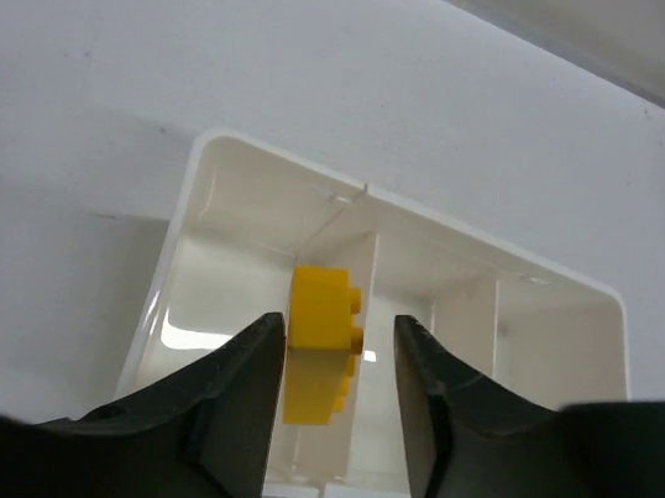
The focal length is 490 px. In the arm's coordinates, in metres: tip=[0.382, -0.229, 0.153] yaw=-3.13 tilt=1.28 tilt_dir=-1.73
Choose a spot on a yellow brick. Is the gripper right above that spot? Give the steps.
Yellow brick: at (320, 330)
Spot straight below the gripper: (344, 325)
Offset right in the image ≈ -0.012 m
Offset up in the image ≈ -0.005 m
Image right, in the arm's axes = (cos(yaw), sin(yaw)) = (cos(-3.13), sin(-3.13)) = (-1.000, -0.012)
Image up, in the arm's axes = (-sin(yaw), cos(yaw)) = (0.012, -1.000)
Move = offset right * image right + offset up * image up = -0.012 * (-1.000, -0.012) + (-0.005) * (0.012, -1.000) = (0.012, 0.005) m
New position = tip + move = (0.382, -0.229) + (0.012, 0.005) = (0.394, -0.224) m
Distance to move = sqrt(0.012^2 + 0.005^2) = 0.013 m
Lined up (within 0.02 m)? 0.013 < 0.02, so yes
